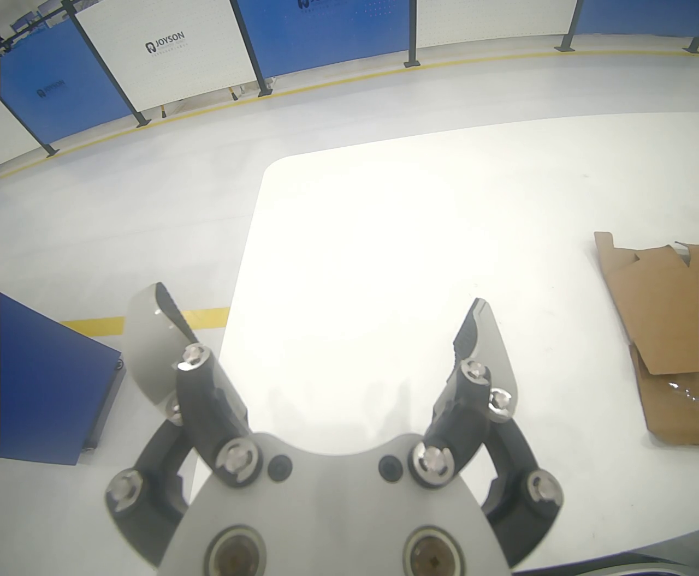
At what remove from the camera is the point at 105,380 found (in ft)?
3.294

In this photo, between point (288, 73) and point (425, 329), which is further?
point (288, 73)

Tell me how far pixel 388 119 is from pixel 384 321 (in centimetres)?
209.5

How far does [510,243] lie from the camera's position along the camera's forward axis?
0.326m

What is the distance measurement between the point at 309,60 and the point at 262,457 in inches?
132.88

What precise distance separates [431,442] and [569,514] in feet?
0.768

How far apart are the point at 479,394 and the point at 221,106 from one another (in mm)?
3559

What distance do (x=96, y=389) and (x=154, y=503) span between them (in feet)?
4.383

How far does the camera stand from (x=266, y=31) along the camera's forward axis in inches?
87.27

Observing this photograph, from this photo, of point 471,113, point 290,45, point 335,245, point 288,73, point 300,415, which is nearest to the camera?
point 300,415

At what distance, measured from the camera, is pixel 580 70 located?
1.928m

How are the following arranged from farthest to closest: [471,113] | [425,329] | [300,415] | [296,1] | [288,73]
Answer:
1. [288,73]
2. [296,1]
3. [471,113]
4. [425,329]
5. [300,415]

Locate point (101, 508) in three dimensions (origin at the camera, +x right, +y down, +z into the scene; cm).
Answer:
(-88.4, 82.0, 86.7)

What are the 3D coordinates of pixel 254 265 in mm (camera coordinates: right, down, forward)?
(-122, -33, 378)

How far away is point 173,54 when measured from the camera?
2.294 m

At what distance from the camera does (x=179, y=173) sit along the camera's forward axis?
79.83 inches

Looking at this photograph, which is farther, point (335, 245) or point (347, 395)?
point (335, 245)

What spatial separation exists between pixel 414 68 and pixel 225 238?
7.958ft

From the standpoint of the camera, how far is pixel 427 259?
33.4 centimetres

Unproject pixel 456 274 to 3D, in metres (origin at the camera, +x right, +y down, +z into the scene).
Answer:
(0.141, -0.016, 0.314)

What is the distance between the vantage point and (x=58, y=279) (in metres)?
1.569

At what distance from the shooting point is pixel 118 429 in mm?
1013

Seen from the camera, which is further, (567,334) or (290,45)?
(290,45)
